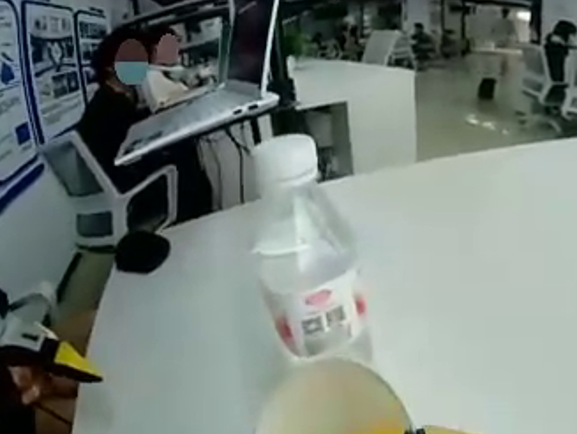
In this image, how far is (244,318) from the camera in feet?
1.151

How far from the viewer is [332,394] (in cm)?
13.4

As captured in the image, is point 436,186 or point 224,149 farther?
point 224,149

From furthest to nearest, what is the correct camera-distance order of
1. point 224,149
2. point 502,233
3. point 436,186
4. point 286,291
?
point 224,149 > point 436,186 > point 502,233 > point 286,291

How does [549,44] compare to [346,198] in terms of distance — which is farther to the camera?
[549,44]

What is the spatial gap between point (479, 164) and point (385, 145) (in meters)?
1.495

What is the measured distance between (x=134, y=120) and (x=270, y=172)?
61.84 inches

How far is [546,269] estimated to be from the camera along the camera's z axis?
30.5cm

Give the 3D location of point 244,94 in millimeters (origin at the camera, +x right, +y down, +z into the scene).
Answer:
(-88, -214, 639)

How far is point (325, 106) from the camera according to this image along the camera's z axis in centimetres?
209.5

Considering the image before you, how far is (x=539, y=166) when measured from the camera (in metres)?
0.522

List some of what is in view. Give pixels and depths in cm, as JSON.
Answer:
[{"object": "cup", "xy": [313, 424], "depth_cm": 13.0}, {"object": "laptop", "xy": [212, 112], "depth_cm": 58.8}, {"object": "bottle", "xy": [309, 274], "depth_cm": 18.7}]

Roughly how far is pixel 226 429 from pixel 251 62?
554 mm

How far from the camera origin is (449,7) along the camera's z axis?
434.4 centimetres

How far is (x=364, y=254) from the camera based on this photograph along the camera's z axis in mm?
399

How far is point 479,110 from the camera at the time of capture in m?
3.751

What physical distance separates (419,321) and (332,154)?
197.0 cm

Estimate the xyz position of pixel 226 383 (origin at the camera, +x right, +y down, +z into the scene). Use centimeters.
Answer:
(-5.8, 13.1, 28.3)
